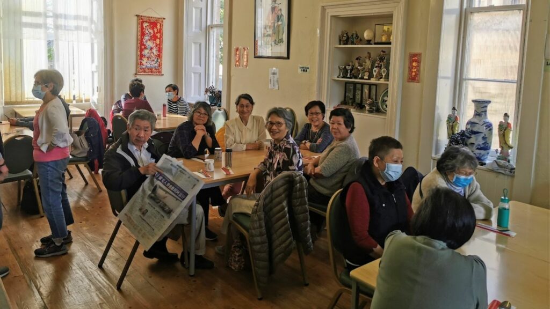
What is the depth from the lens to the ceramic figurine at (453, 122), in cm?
446.1
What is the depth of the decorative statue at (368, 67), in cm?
545.3
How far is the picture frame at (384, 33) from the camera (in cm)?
520.3
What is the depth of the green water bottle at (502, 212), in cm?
265.4
